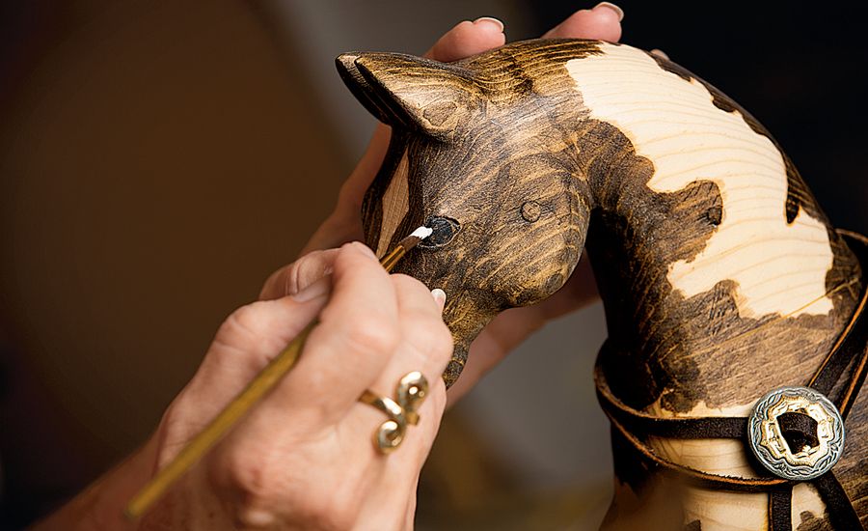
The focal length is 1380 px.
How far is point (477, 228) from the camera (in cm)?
48.6
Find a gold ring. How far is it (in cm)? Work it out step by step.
Position in the image: (397, 409)
Edges: (377, 448), (418, 371)
Span in the image = √((418 − 377)² + (448 − 371)²) = 87 px
True span ≈ 2.7 cm
Depth = focal length × true span / span in the image = 1380 × 2.7 / 87 = 42.8 cm
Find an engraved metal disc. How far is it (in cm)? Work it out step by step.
Position in the image: (779, 446)
Edges: (753, 410), (839, 458)
Span in the image = √((839 − 753)² + (458 − 410)²) = 98 px
True span ≈ 3.5 cm
Depth = focal length × true span / span in the image = 1380 × 3.5 / 98 = 49.3 cm
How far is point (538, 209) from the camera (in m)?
0.487
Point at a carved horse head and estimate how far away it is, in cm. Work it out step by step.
Position in the image: (476, 179)
Edges: (439, 63), (514, 306)
Span in the image = √((514 − 439)² + (306 − 63)²) = 254 px
True span ≈ 9.0 cm
Depth = focal length × true span / span in the image = 1380 × 9.0 / 254 = 48.9 cm
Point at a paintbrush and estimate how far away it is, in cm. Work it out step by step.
Position in the image: (243, 401)
Edges: (127, 517), (425, 227)
Span in the image = √((425 − 127)² + (517 − 227)²) = 416 px
True span ≈ 12.1 cm
Depth = focal length × true span / span in the image = 1380 × 12.1 / 416 = 40.1 cm
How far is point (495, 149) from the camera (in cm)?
48.8
